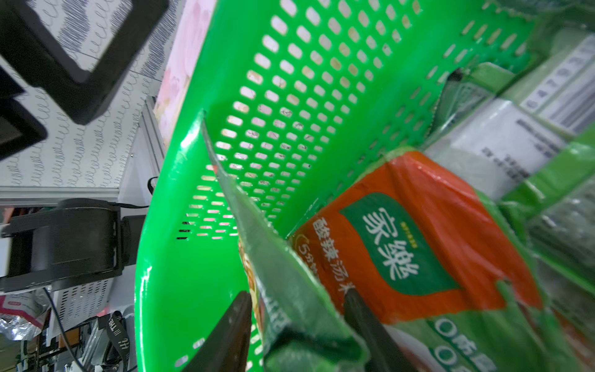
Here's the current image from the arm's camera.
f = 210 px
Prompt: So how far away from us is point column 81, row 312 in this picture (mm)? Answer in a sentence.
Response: Point column 81, row 312 sits 518 millimeters from the camera.

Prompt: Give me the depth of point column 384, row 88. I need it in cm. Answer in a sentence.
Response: The camera is separated from point column 384, row 88 by 12.7 centimeters.

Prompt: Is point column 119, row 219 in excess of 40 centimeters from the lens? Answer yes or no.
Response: no

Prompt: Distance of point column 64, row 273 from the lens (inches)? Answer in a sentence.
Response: Measured from the camera, point column 64, row 273 is 8.4 inches away.

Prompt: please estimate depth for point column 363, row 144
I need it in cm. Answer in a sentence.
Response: Looking through the camera, point column 363, row 144 is about 14.0 centimeters away.

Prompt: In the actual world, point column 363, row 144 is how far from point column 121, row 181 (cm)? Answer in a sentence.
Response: The distance separating point column 363, row 144 and point column 121, row 181 is roughly 64.3 centimeters.

